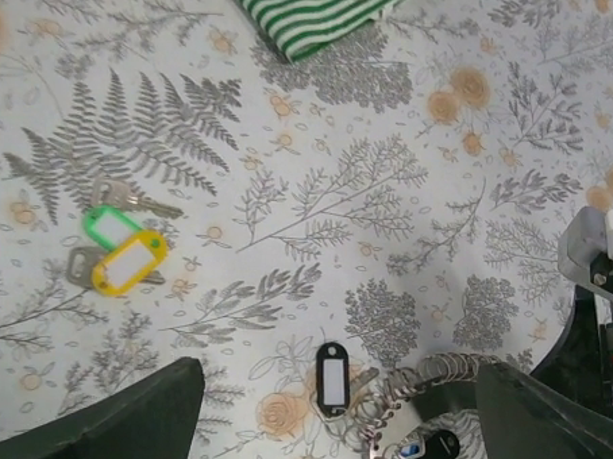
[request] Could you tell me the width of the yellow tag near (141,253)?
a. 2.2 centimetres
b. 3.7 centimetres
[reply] a
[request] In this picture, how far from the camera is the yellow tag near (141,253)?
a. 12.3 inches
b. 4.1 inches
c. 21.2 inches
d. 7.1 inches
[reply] a
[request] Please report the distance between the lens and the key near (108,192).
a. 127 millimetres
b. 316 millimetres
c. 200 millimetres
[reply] b
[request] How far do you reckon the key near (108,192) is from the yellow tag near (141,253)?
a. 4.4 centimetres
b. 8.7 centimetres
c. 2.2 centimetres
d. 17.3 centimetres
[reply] a
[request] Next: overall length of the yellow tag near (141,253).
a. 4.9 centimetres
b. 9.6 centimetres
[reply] a
